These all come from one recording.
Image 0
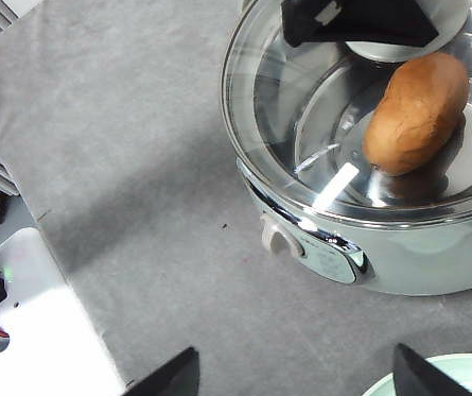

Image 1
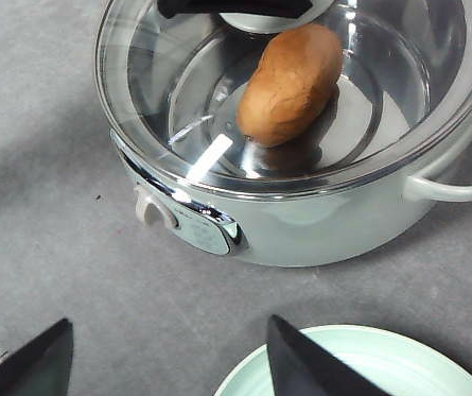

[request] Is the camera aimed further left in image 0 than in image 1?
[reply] yes
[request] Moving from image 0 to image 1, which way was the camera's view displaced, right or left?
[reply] right
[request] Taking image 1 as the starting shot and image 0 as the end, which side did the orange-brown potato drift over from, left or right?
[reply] left
